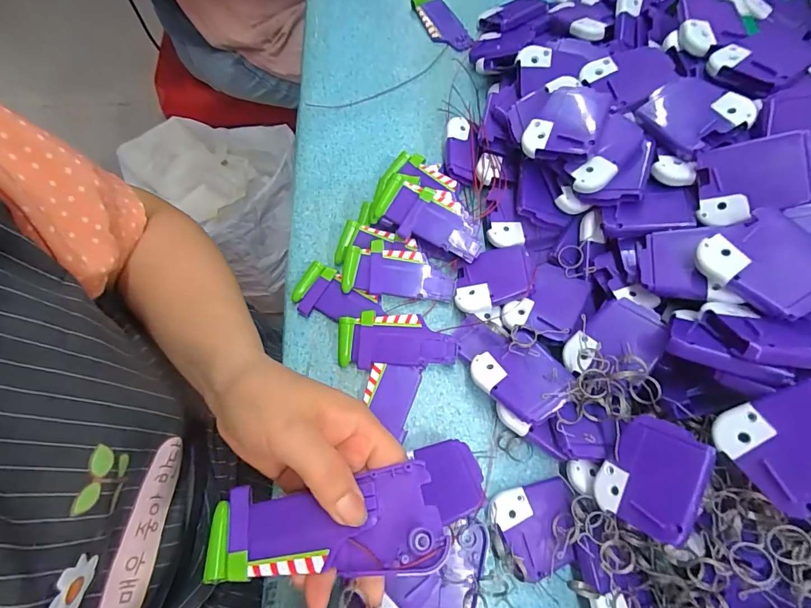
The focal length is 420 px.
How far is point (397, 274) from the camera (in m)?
0.33
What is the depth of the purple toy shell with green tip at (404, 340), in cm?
32.7
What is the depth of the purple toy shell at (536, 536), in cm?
27.8
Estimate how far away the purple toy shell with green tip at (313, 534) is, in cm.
22.4
